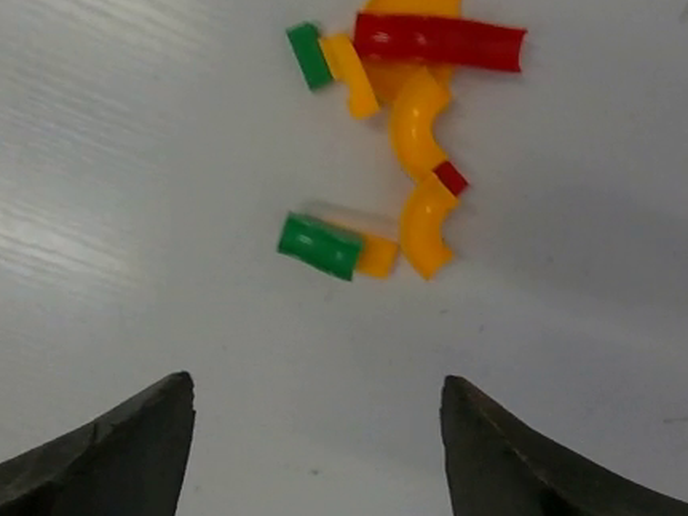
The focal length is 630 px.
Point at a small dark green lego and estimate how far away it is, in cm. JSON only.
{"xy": [304, 35], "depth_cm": 23.6}
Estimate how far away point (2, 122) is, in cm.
24.6
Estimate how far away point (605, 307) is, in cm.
28.2
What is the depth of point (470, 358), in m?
0.288
